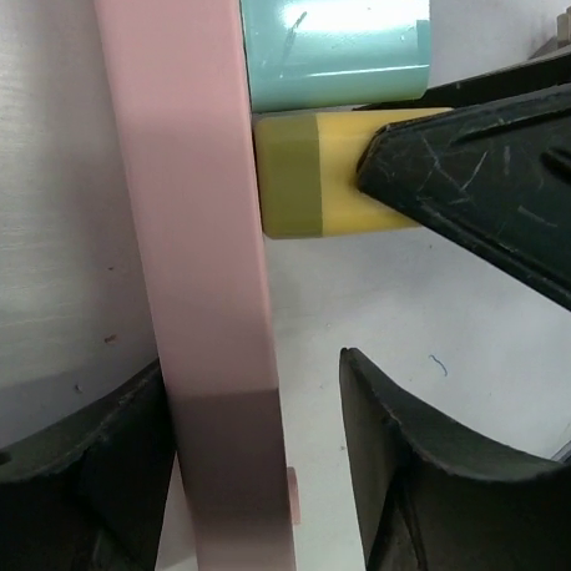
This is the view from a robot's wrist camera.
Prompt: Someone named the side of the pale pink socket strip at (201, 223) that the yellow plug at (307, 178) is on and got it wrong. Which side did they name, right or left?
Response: left

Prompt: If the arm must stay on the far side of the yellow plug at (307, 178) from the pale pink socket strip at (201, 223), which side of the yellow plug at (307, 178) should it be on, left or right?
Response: right

